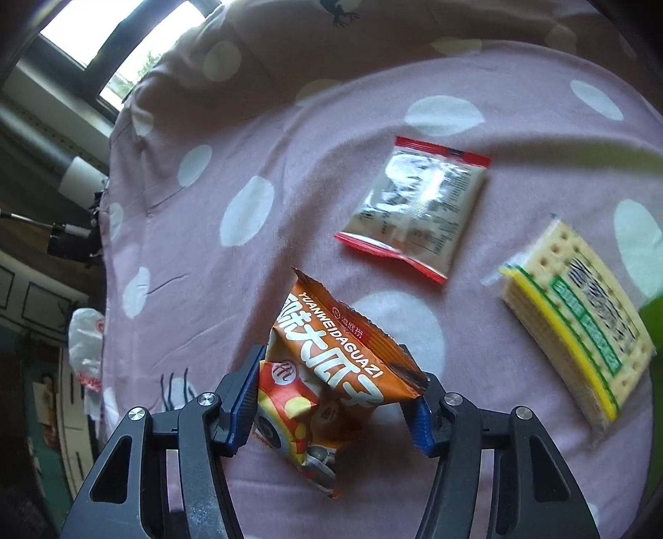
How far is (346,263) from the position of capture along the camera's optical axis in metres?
0.156

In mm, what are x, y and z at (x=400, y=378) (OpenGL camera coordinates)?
(24, -32, -79)

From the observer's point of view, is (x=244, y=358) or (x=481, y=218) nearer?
(x=481, y=218)

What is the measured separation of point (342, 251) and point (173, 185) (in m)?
0.308

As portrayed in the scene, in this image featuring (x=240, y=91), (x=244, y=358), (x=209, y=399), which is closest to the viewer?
(x=209, y=399)

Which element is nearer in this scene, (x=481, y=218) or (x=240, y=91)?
(x=481, y=218)

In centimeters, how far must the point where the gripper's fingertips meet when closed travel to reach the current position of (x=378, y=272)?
5.3

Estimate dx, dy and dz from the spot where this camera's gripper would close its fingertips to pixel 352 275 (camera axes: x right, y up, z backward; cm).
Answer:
(1.2, 4.2, -2.2)

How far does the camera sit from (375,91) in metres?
0.206

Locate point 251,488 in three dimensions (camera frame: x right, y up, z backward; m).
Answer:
(-0.054, -0.142, -0.129)

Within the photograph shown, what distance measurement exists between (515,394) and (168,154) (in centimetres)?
48.1

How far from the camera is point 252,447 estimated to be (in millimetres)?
140

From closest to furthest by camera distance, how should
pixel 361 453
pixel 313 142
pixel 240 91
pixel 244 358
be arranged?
pixel 361 453 < pixel 244 358 < pixel 313 142 < pixel 240 91

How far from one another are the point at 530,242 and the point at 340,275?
0.116 metres

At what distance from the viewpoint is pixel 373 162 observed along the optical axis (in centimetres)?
16.8

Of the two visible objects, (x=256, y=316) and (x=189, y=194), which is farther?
(x=189, y=194)

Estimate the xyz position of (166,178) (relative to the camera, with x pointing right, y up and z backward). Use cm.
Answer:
(-24.9, 16.1, -31.0)

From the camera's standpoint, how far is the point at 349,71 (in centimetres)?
24.4

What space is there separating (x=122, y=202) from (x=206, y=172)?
19.7cm

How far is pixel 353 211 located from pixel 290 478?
0.177 metres

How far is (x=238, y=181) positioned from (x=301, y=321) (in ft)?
0.674

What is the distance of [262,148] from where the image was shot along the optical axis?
0.245 metres

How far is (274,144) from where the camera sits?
23.5 centimetres

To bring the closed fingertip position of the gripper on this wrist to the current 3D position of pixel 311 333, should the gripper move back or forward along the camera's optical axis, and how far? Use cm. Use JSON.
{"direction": "back", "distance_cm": 3.8}

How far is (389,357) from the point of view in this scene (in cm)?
8.6

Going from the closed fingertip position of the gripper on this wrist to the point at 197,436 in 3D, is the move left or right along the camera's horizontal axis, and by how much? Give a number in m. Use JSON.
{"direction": "left", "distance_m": 0.039}

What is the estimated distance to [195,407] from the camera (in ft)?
0.225
